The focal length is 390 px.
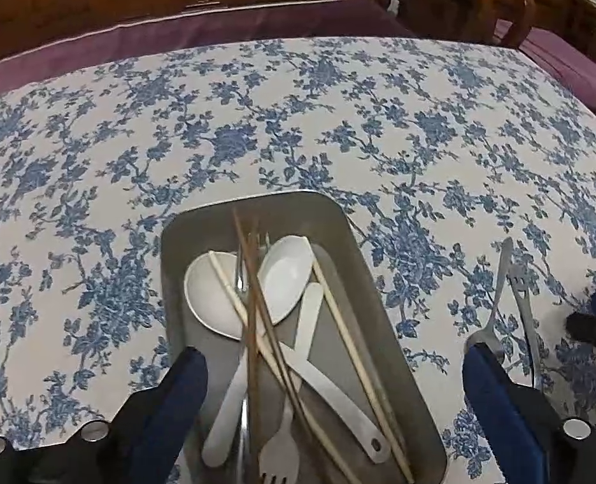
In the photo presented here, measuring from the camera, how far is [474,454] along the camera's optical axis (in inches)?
7.96

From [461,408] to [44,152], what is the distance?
48.6 centimetres

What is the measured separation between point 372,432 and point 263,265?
123mm

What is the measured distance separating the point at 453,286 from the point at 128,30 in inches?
41.80

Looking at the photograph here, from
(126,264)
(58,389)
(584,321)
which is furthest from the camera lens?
(126,264)

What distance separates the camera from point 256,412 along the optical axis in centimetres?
21.3

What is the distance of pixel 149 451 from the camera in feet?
0.261

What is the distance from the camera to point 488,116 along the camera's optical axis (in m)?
0.452

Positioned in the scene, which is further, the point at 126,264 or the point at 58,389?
the point at 126,264

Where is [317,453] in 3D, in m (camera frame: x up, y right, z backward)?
(-0.123, 0.009, -0.205)

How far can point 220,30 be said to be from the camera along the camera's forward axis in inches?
34.37

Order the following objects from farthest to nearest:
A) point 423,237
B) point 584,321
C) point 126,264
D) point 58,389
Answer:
point 423,237, point 126,264, point 58,389, point 584,321

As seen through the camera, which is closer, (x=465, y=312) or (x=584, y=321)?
(x=584, y=321)

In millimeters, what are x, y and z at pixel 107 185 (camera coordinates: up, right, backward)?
(55, -187, -347)

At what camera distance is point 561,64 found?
0.862 meters

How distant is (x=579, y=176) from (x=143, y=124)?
1.719ft

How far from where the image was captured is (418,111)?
0.443 m

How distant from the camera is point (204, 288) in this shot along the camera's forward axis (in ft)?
0.812

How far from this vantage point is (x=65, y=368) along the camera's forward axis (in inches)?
9.15

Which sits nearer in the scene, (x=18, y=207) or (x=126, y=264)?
(x=126, y=264)

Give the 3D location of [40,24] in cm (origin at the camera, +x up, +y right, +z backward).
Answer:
(67.8, -83.3, -89.6)

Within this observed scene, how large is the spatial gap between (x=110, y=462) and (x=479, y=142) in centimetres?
45.4

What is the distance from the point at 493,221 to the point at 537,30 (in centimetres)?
129.7
